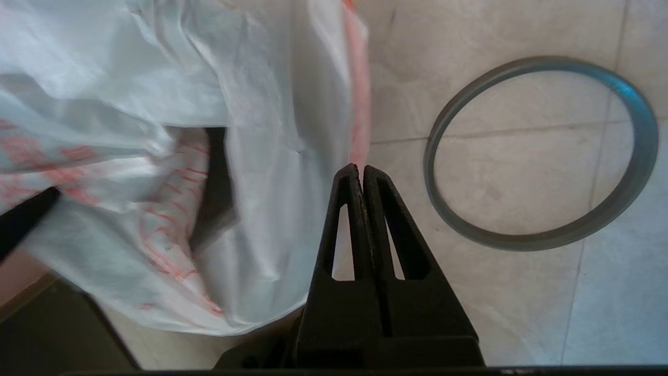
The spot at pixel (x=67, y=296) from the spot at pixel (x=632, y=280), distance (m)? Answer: around 1.012 m
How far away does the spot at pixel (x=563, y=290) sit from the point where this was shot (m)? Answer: around 0.493 m
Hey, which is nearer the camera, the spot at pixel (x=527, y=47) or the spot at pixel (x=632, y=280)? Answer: the spot at pixel (x=527, y=47)
